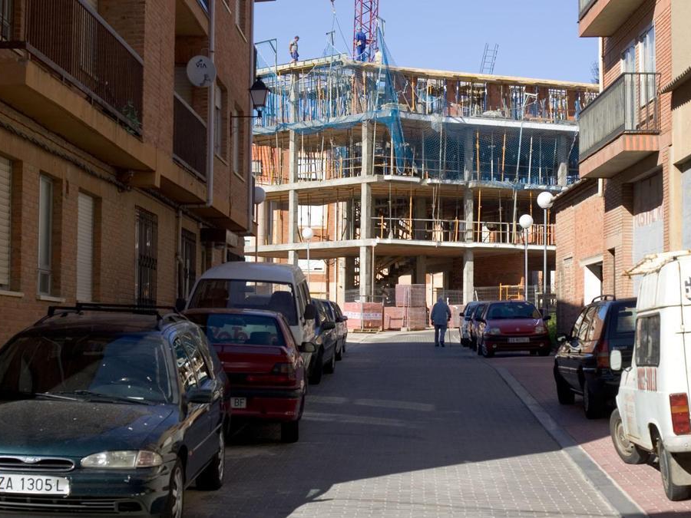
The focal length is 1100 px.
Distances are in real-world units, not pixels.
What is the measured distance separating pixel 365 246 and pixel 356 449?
4606 centimetres

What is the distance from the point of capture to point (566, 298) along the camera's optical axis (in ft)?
114

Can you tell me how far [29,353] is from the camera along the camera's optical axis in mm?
8516

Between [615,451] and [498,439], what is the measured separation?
189 cm

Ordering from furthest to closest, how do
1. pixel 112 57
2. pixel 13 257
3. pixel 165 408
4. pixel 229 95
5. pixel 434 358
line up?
pixel 434 358 > pixel 229 95 > pixel 112 57 > pixel 13 257 > pixel 165 408

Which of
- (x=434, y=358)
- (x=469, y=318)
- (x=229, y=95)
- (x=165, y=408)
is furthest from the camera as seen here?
(x=469, y=318)

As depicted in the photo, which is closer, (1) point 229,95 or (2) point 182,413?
(2) point 182,413

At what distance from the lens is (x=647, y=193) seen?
79.6 ft

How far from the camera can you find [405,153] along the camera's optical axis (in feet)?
190

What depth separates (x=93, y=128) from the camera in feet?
46.0

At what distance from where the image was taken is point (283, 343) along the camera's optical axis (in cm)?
1281

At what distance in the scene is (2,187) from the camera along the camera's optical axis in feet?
42.6

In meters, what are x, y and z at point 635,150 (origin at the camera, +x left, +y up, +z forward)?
(-5.95, 2.24, 22.27)

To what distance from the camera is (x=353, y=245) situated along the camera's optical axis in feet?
192

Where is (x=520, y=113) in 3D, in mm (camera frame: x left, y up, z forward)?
(-9469, 7913, 59060)

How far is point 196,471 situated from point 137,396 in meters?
0.77

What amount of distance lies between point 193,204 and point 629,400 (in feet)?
46.2

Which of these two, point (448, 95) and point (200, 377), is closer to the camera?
point (200, 377)

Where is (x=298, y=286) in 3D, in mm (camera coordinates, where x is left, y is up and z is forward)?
(832, -488, 19396)

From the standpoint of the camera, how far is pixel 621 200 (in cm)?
2559

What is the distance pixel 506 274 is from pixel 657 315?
187 ft

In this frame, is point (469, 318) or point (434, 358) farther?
point (469, 318)

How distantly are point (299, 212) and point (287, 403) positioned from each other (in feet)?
171
